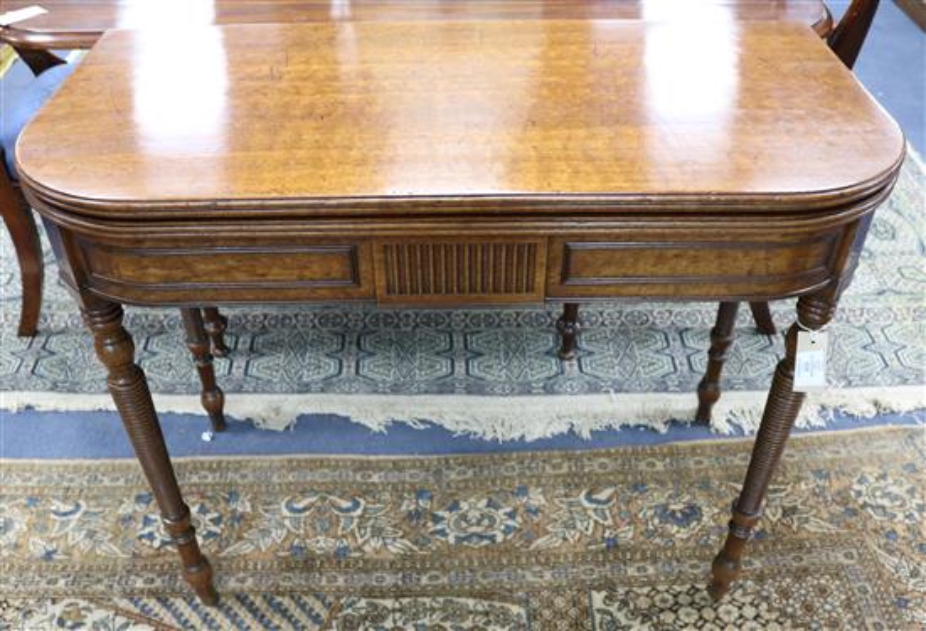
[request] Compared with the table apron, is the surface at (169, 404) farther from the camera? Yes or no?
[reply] yes
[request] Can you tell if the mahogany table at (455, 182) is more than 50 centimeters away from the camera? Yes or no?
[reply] yes
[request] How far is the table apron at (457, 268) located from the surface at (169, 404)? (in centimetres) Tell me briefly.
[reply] I'd say 86 centimeters.
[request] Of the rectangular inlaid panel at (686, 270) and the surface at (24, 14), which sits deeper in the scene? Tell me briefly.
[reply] The surface at (24, 14), by depth.
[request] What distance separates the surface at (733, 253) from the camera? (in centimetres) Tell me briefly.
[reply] 137 centimeters, roughly.
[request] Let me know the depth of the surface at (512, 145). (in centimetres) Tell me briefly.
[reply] Looks like 138 centimeters.
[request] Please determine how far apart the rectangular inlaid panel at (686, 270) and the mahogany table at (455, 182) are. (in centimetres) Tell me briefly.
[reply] Approximately 28 centimeters.
